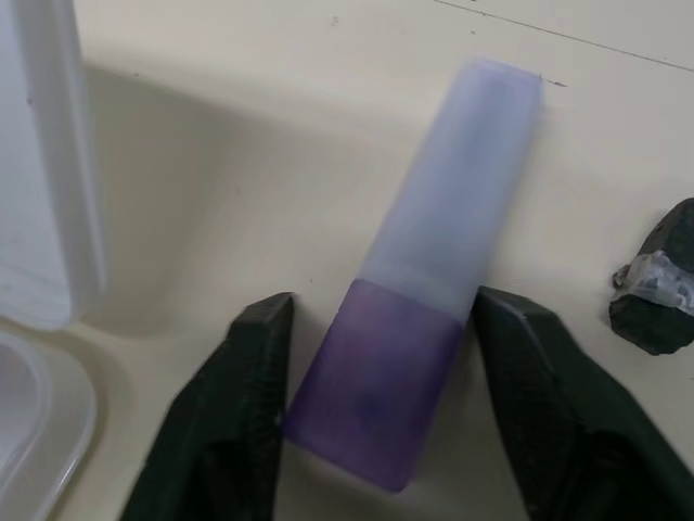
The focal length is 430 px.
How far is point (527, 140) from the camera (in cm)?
11.3
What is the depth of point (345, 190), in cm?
11.6
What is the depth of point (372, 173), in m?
0.118
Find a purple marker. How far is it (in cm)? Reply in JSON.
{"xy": [362, 407], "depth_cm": 8.2}
